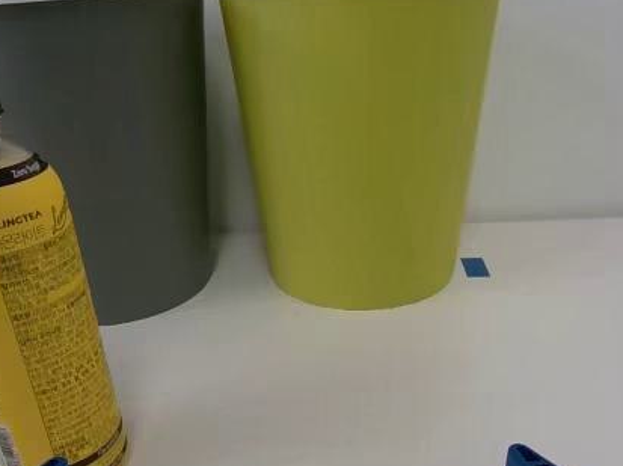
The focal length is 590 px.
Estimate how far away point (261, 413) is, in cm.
35.1
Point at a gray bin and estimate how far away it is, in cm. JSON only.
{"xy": [124, 106], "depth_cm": 37.9}
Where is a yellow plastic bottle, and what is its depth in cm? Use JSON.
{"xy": [8, 276], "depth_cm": 23.2}
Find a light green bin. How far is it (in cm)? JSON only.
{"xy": [359, 125], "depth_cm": 37.5}
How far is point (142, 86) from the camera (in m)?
0.380
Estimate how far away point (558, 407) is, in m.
0.339
